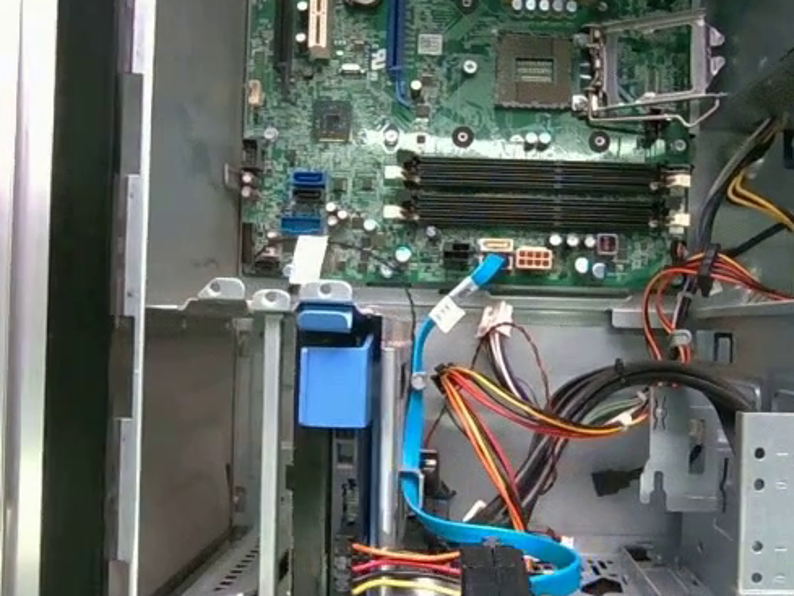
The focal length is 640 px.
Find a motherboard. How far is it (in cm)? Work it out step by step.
Location: (468, 91)
Opposite edges: (246, 94), (690, 111)
Apparent size = sqrt((690 - 246)**2 + (111 - 94)**2) = 444 px
Physical size ~ 23.9 cm
Distance from the camera = focal length * physical size / apparent size = 640 * 23.9 / 444 = 34.5 cm
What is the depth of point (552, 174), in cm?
34.7
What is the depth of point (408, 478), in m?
0.279
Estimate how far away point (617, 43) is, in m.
0.347
